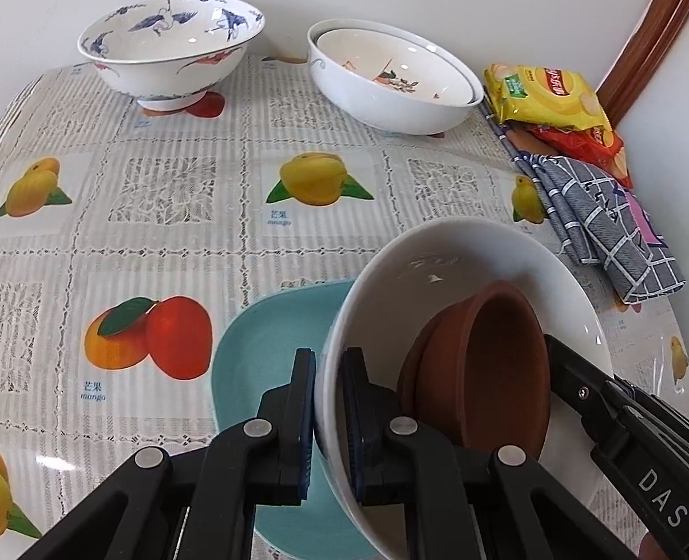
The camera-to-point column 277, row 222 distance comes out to 250 millimeters.
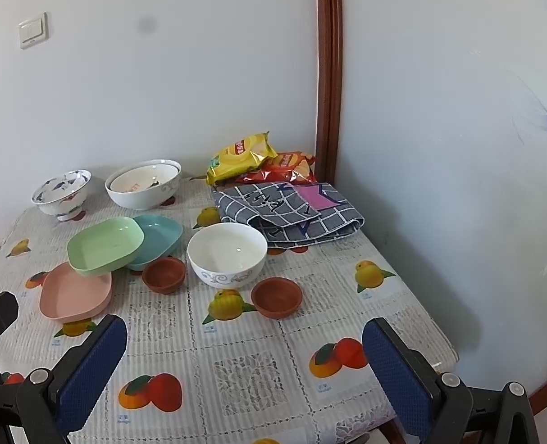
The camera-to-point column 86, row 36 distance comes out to 479 millimeters.
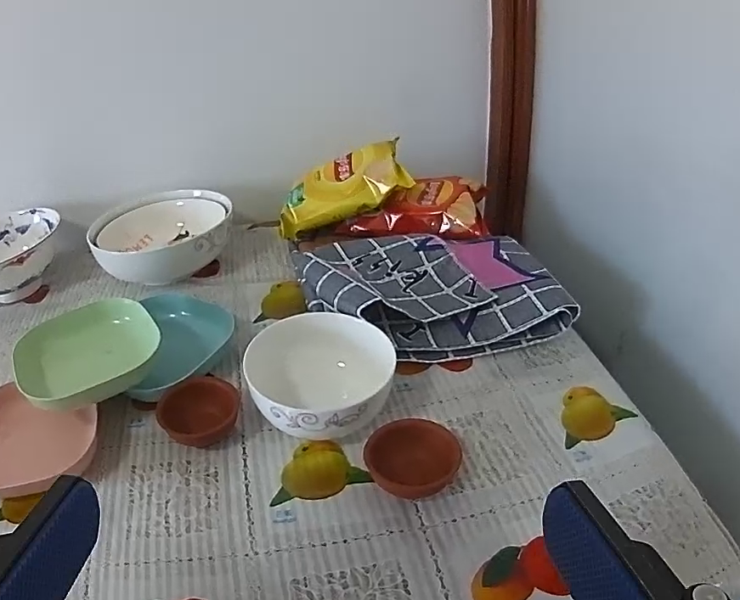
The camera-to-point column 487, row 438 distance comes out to 423 millimeters.
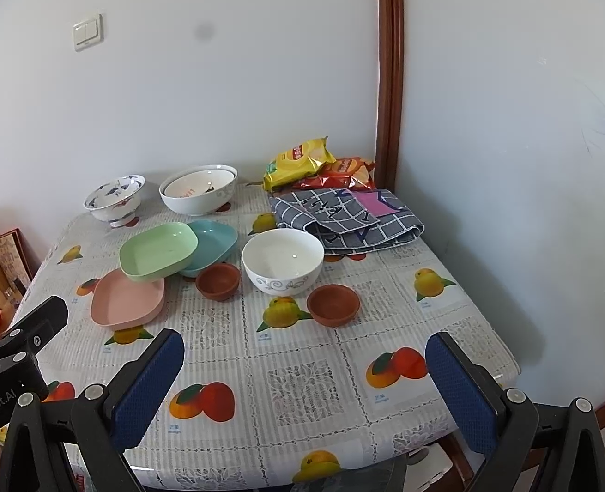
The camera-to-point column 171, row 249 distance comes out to 483 millimeters.
